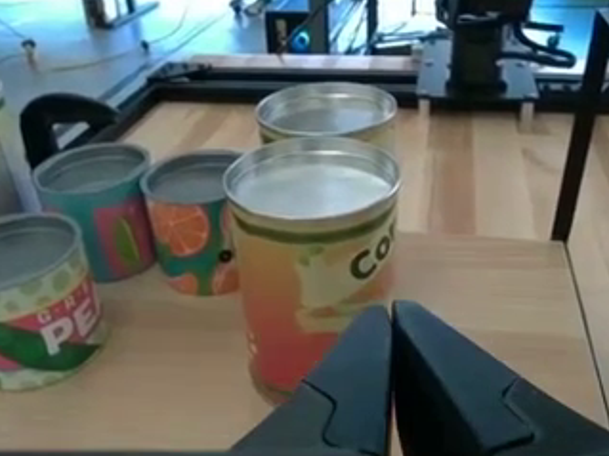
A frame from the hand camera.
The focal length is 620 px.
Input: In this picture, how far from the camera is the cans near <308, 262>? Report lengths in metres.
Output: 0.219 metres.
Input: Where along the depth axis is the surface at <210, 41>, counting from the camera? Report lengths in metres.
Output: 3.616 metres.
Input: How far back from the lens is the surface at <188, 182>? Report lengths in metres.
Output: 0.338 metres.
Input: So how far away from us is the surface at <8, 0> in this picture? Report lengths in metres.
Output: 4.711 metres.
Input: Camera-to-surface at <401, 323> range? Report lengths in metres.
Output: 0.094 metres.
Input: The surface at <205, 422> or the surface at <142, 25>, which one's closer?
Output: The surface at <205, 422>.
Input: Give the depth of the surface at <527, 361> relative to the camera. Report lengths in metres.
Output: 0.283 metres.
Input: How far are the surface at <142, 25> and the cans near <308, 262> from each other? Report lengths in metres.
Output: 4.113 metres.
